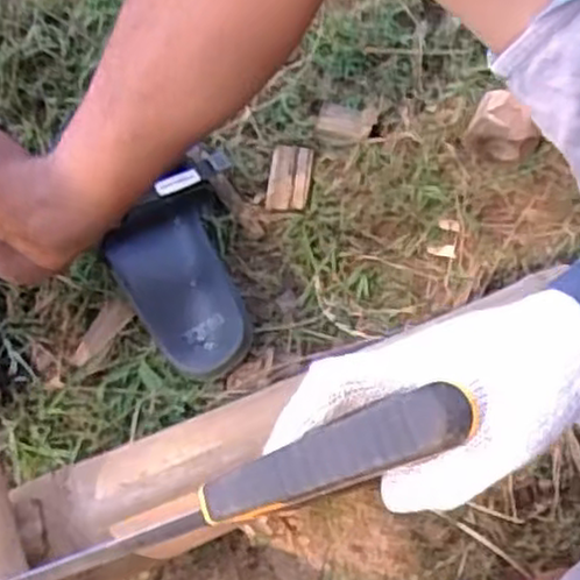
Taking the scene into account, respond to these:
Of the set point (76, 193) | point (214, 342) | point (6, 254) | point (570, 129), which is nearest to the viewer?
point (570, 129)

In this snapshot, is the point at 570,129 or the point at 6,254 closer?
the point at 570,129

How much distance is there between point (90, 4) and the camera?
838mm

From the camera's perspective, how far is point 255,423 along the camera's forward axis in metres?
0.628

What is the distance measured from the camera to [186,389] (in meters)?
0.750

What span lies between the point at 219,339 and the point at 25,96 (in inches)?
12.45

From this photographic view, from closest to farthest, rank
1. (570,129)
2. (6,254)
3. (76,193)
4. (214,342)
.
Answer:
(570,129) → (76,193) → (6,254) → (214,342)

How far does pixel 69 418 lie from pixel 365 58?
1.485ft

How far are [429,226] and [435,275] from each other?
49 mm

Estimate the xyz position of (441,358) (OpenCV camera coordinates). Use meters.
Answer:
(0.070, 0.031, 0.387)

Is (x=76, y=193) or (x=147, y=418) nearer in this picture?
(x=76, y=193)

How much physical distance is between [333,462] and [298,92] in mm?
563

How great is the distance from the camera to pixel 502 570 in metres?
0.681

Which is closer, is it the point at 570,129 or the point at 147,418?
the point at 570,129

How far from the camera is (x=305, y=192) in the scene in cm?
81.9

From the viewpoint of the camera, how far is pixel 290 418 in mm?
382

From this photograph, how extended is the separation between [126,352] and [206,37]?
37.4 centimetres

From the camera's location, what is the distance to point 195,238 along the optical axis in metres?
0.794

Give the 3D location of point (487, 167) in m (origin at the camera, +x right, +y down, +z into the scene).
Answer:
(0.193, -0.120, 0.815)

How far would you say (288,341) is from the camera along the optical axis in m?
0.778

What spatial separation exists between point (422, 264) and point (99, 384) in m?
0.316

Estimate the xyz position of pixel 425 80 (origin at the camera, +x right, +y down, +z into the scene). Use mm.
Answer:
(140, -215, 859)

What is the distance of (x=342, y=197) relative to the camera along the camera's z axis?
813mm
